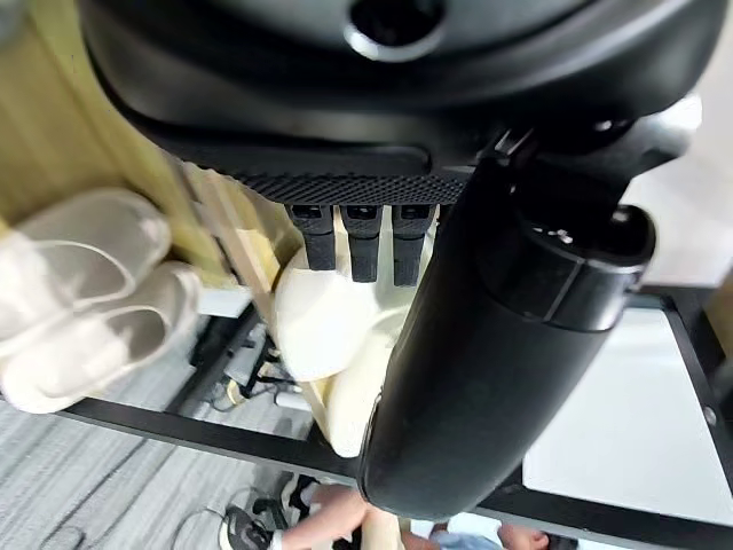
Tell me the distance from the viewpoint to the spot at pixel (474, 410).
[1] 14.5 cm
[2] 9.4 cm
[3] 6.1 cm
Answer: 3
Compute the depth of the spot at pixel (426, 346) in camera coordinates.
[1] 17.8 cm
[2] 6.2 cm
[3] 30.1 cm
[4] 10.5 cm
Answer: 2
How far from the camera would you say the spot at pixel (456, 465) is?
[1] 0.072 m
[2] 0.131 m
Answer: 1
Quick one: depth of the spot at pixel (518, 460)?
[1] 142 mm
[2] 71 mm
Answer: 2
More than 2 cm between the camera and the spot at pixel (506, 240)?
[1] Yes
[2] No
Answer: 1
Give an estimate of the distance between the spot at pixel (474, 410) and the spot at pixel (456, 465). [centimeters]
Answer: 1.8 cm.
